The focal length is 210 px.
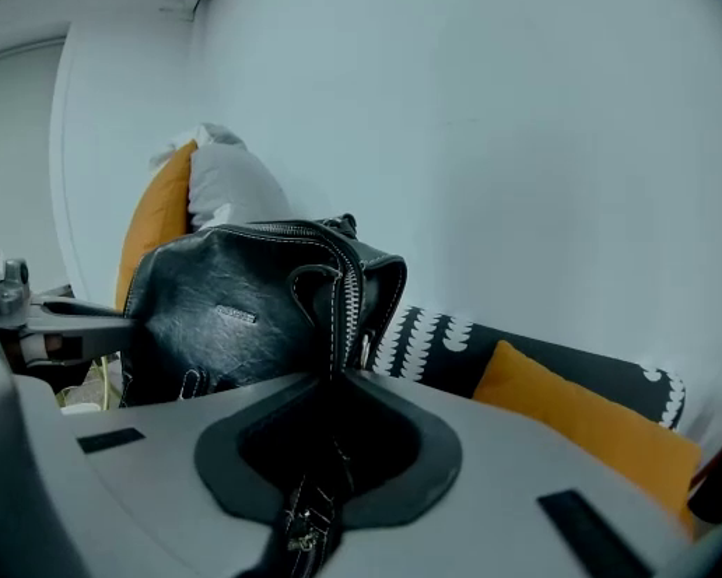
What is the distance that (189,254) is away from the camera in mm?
147

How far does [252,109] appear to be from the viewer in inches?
20.47

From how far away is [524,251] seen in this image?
0.31 meters

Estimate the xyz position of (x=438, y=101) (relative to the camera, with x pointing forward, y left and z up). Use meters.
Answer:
(0.285, -0.148, 0.325)

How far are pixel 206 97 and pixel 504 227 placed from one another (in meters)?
1.28

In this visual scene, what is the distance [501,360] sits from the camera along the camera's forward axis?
0.29 meters

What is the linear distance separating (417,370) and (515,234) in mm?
300

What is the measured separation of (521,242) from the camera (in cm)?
30.4

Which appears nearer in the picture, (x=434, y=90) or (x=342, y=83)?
(x=434, y=90)

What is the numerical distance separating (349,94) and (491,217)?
0.40 m

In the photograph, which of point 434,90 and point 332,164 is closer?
point 434,90

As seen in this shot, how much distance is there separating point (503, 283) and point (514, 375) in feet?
0.52

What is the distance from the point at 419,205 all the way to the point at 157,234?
45.5 centimetres

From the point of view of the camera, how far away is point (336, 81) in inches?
14.06

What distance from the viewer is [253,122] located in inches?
21.22

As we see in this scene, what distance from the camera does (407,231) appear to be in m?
0.41

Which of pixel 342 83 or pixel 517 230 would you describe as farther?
pixel 342 83

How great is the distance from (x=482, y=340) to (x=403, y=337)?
14.8cm

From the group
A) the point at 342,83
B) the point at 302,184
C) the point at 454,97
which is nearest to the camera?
the point at 454,97

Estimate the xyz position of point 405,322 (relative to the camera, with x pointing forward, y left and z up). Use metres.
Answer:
(0.436, -0.091, -0.069)

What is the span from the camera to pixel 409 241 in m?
0.41

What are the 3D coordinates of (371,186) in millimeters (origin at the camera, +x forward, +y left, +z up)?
(413, -25, 213)

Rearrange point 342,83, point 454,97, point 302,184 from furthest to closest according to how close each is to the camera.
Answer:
point 302,184 > point 342,83 > point 454,97
